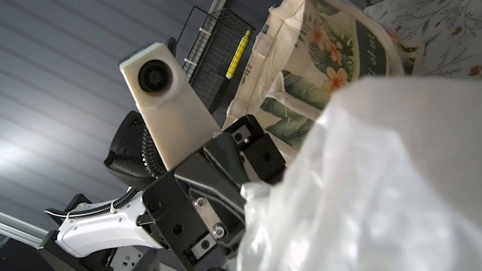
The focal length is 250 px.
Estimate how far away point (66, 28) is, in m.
0.70
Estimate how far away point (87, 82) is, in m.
0.72
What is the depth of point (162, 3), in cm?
70.6
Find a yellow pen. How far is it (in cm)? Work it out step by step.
Pixel: (245, 38)
Opposite edges: (227, 78), (249, 30)
Size in pixels = sqrt((249 - 227)^2 + (78 - 30)^2) = 53 px
Real size: about 11.8 cm
Distance = focal length * real size / size in pixels = 250 * 11.8 / 53 = 55.7 cm
